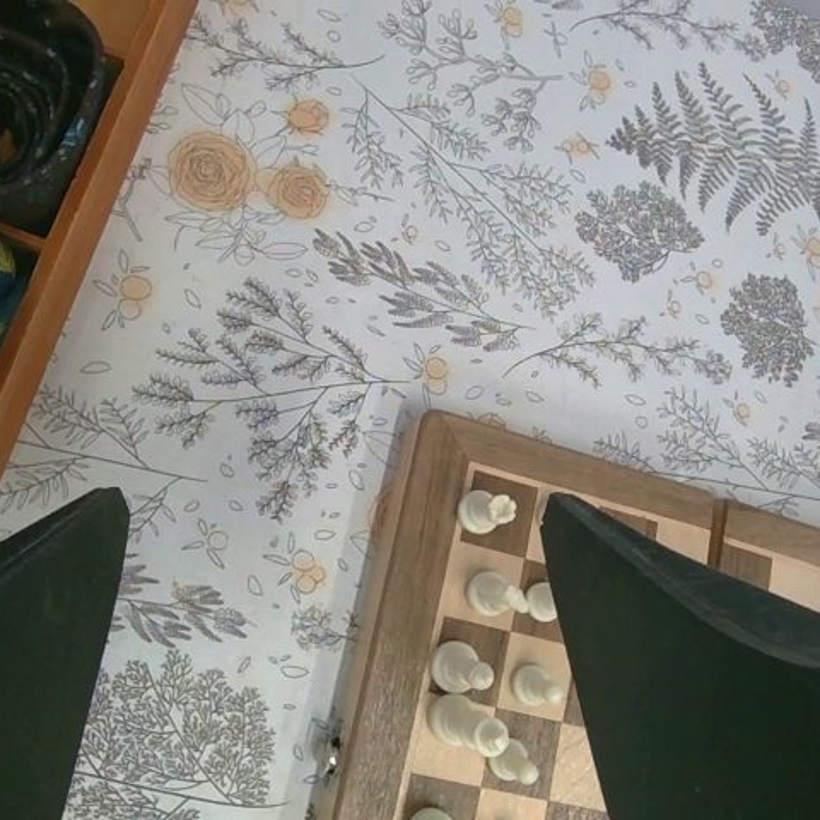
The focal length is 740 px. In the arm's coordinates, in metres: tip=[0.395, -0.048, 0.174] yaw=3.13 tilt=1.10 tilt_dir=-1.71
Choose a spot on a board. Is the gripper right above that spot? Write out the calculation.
Board: pixel (402, 773)
Where the gripper would land: (246, 543)
Offset right in the picture ≈ 0.059 m
Offset up in the picture ≈ -0.088 m
Picture right, in the arm's axes = (cos(yaw), sin(yaw)) = (cos(3.13), sin(3.13)) = (-1.000, 0.012)
Picture up, in the arm's axes = (-sin(yaw), cos(yaw)) = (-0.012, -1.000)
Move = offset right × picture right + offset up × picture up = 0.059 × (-1.000, 0.012) + (-0.088) × (-0.012, -1.000) = (-0.058, 0.089) m
Target = tip + move = (0.395, -0.048) + (-0.058, 0.089) = (0.337, 0.041) m
Length of the move = √((-0.058)² + 0.089²) = 0.106 m
Lined up (within 0.02 m)? 0.106 ≥ 0.02, so no
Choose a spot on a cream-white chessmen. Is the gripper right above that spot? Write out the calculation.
Cream-white chessmen: pixel (482, 511)
Where the gripper would land: (246, 543)
Offset right in the picture ≈ 0.090 m
Offset up in the picture ≈ 0.012 m
Picture right, in the arm's axes = (cos(yaw), sin(yaw)) = (cos(3.13), sin(3.13)) = (-1.000, 0.012)
Picture up, in the arm's axes = (-sin(yaw), cos(yaw)) = (-0.012, -1.000)
Move = offset right × picture right + offset up × picture up = 0.090 × (-1.000, 0.012) + 0.012 × (-0.012, -1.000) = (-0.090, -0.011) m
Target = tip + move = (0.395, -0.048) + (-0.090, -0.011) = (0.305, -0.059) m
Length of the move = √((-0.090)² + (-0.011)²) = 0.091 m
Lined up (within 0.02 m)? 0.091 ≥ 0.02, so no
